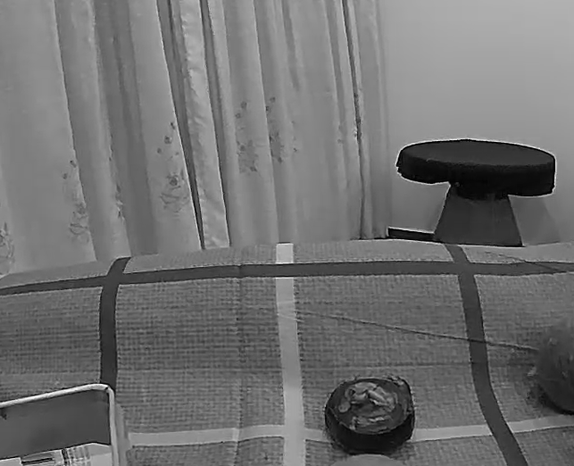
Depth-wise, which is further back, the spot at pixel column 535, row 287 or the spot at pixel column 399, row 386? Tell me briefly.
the spot at pixel column 535, row 287
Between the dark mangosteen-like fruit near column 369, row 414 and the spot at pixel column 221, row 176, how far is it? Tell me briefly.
~140 cm
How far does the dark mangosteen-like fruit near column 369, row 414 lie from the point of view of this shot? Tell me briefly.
About 24 cm from the camera.
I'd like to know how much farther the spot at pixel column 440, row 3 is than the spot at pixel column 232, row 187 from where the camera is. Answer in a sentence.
It's 66 cm deeper.
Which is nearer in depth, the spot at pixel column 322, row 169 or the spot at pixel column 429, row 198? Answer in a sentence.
The spot at pixel column 322, row 169 is closest.
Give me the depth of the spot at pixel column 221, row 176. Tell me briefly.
Depth: 160 cm.
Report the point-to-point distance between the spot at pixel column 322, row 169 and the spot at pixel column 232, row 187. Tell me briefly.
roughly 59 cm
